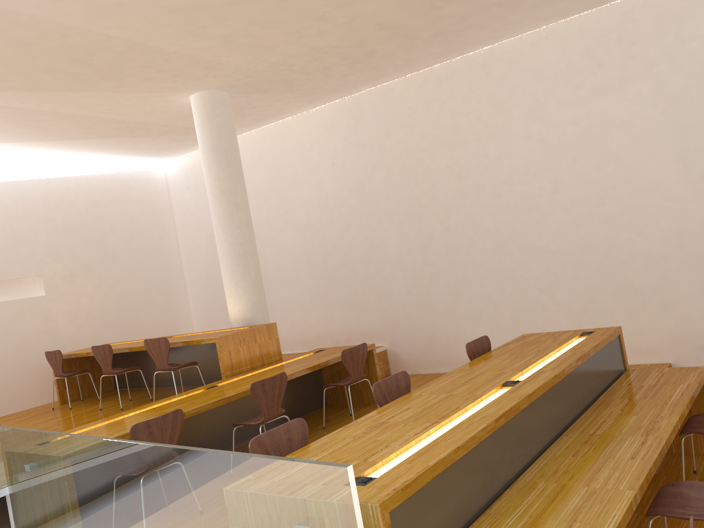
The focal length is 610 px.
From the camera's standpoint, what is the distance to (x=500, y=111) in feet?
20.9

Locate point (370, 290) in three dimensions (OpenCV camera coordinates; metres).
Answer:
(0.24, 0.33, 7.59)

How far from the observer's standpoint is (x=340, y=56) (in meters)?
6.12

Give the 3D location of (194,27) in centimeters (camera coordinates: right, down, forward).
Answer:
(-130, -197, 506)

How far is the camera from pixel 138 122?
7.35 meters

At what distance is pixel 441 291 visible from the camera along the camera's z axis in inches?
275

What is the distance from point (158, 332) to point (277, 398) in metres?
5.25

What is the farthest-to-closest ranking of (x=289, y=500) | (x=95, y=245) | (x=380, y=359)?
(x=95, y=245) → (x=380, y=359) → (x=289, y=500)

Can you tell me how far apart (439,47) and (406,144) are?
121 centimetres

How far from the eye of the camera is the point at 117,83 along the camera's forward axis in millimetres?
5984

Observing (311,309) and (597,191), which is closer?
(597,191)

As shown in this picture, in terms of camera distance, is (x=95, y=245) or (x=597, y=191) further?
(x=95, y=245)

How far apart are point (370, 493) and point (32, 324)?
279 inches

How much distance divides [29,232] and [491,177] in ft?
19.4

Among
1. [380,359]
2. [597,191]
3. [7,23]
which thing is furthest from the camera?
[380,359]

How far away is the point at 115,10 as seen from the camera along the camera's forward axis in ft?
15.1

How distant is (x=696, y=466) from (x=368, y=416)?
7.90 ft

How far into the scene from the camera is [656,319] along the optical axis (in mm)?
5665

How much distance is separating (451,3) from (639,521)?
13.6ft

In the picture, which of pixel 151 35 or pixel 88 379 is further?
pixel 88 379

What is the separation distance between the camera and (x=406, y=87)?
6998 millimetres

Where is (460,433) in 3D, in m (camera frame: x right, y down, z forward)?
(0.46, 0.72, 2.59)

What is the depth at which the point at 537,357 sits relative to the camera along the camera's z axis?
392cm
